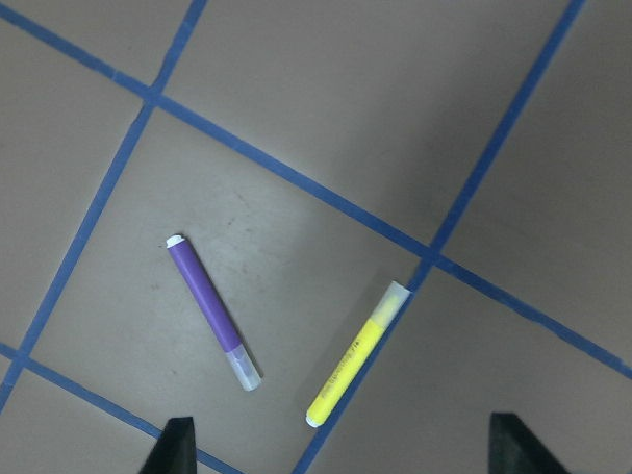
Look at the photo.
what's the forward distance to the pen at (179, 247) from the fingertips along the gripper's axis
Reply in plain English.
Around 0.21 m to go.
What direction, left or right, puts the gripper in line with the pen at (179, 247)? Reply in plain English.
Hmm, left.
Looking through the gripper camera, what's the vertical distance between the gripper's aim line and the pen at (179, 247)? Reply in plain English.
About 0.04 m up.
